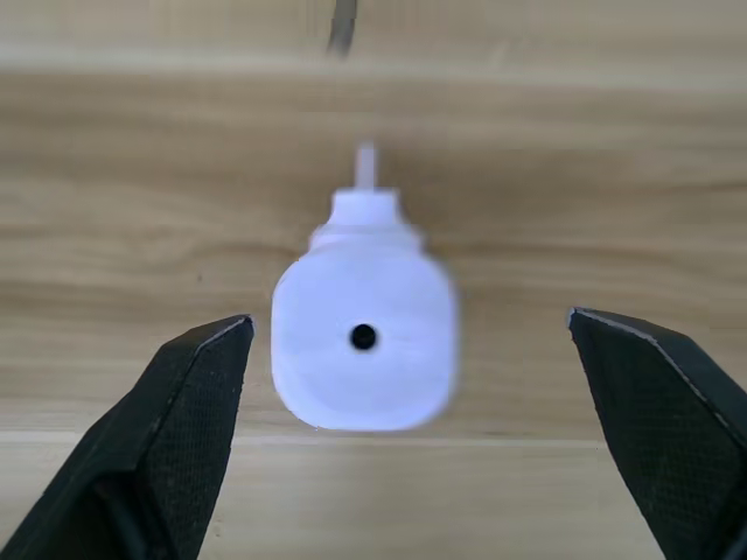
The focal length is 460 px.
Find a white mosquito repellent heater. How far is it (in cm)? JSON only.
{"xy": [367, 323], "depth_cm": 12.5}
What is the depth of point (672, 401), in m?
0.068
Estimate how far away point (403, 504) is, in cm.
17.2
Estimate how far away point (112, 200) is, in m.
0.172
